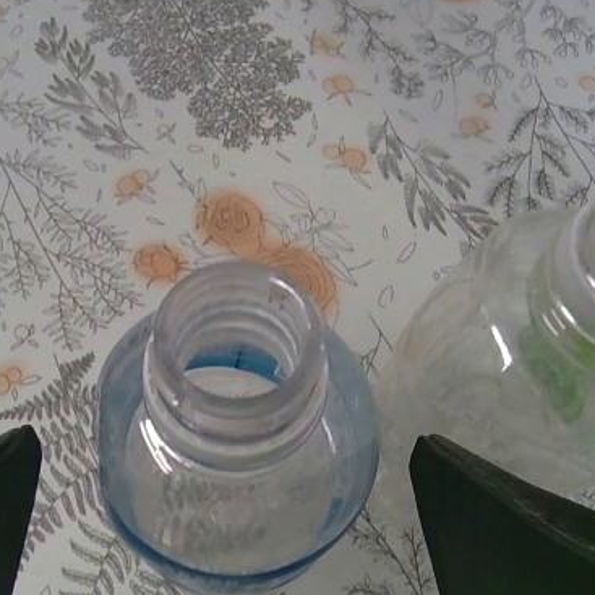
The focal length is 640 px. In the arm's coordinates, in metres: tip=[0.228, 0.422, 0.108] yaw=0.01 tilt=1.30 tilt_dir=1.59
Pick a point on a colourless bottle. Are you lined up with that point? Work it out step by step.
Colourless bottle: at (594, 344)
Where the gripper would land, going straight down: (233, 525)
Gap right in the image ≈ 0.072 m
Gap up in the image ≈ 0.010 m
Image right, in the arm's axes = (cos(yaw), sin(yaw)) = (cos(0.01), sin(0.01)) = (1.000, 0.010)
Image up, in the arm's axes = (-sin(yaw), cos(yaw)) = (-0.010, 1.000)
Move = gap right × image right + gap up × image up = 0.072 × (1.000, 0.010) + 0.010 × (-0.010, 1.000) = (0.072, 0.011) m
New position = tip + move = (0.228, 0.422) + (0.072, 0.011) = (0.300, 0.433) m
Length of the move = √(0.072² + 0.011²) = 0.073 m
Lined up (within 0.02 m)? 0.073 ≥ 0.02, so no
